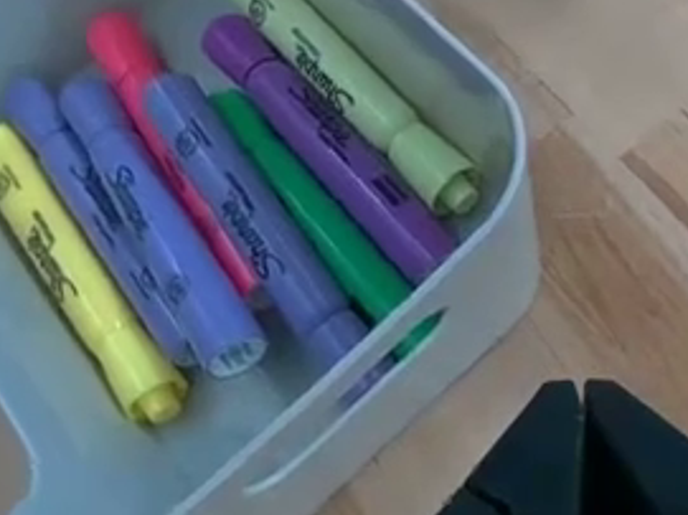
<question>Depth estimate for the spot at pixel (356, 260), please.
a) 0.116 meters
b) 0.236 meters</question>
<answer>b</answer>
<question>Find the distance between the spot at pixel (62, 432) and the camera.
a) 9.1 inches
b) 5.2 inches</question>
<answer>a</answer>
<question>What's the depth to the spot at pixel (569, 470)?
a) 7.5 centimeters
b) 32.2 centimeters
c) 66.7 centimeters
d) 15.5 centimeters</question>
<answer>a</answer>
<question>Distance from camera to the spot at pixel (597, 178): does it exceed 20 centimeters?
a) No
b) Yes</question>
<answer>b</answer>
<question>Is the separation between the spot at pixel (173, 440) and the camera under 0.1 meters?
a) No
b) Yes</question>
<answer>a</answer>
